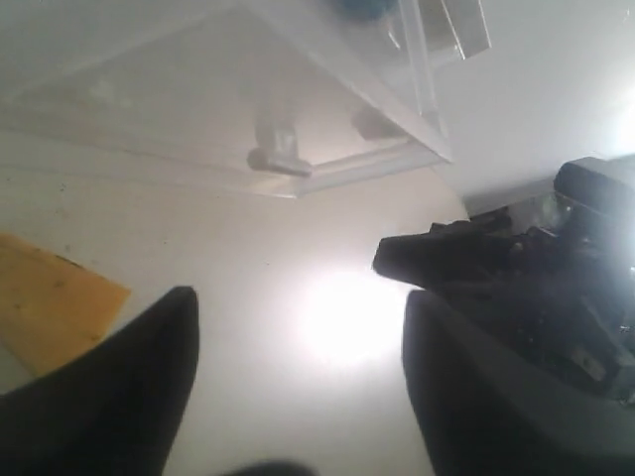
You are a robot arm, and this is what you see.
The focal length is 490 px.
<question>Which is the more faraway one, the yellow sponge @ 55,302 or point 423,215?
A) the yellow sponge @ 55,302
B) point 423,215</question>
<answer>B</answer>
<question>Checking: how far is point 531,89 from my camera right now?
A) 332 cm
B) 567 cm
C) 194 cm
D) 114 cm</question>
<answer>D</answer>
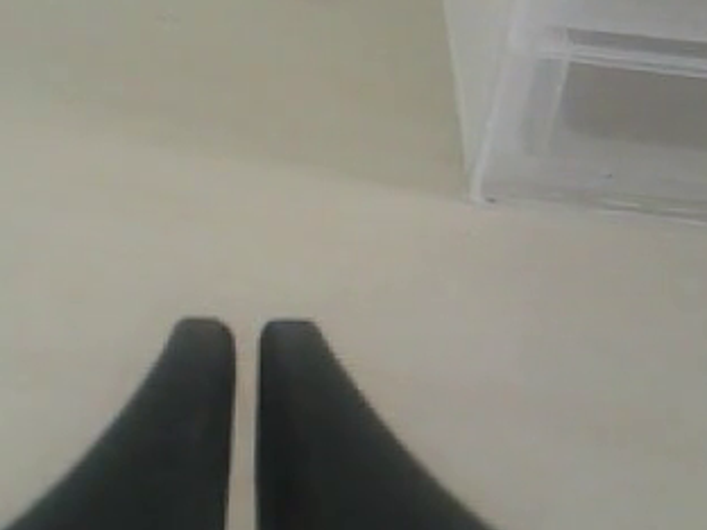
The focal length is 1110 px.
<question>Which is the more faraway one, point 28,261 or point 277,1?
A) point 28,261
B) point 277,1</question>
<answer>B</answer>
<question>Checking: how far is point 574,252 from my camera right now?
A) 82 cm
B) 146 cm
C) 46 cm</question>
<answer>C</answer>
